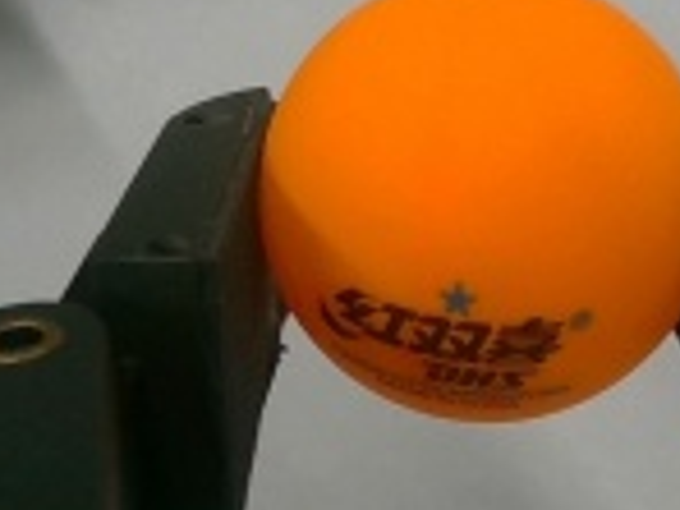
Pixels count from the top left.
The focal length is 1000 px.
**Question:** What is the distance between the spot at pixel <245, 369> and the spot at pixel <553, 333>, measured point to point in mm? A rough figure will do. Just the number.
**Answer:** 26

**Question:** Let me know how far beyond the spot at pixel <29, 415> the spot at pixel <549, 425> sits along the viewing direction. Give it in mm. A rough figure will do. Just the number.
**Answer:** 117

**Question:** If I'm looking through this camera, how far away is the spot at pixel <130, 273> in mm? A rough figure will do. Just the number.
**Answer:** 77

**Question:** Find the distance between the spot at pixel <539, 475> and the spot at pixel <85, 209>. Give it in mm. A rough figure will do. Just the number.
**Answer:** 131

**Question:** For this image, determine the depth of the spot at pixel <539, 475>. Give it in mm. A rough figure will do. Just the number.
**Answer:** 180

